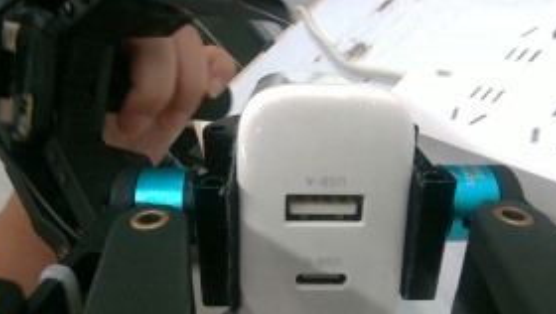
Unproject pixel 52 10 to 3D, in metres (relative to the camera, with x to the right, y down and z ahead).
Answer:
(-0.082, -0.053, 0.156)

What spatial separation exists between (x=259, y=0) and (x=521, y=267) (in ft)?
0.285

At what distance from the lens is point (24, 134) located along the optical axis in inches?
6.16

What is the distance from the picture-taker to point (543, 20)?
0.207 meters

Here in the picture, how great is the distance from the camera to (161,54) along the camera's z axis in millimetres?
179

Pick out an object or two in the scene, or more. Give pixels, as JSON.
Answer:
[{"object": "white charger", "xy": [318, 213]}]

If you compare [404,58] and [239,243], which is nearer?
[239,243]

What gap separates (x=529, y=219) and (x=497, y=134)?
117 millimetres

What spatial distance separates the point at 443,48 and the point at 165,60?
155 mm

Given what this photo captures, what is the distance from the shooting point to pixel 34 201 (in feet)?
0.507

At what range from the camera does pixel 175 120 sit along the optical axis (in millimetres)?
203

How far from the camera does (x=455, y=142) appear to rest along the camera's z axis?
0.631 feet

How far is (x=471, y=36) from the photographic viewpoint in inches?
9.28

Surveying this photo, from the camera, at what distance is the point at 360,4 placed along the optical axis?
0.451 metres

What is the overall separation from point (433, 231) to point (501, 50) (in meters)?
0.163

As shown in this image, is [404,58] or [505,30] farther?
[404,58]

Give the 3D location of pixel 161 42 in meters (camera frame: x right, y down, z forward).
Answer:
(-0.048, -0.047, 0.178)

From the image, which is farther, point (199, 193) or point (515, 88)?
point (515, 88)
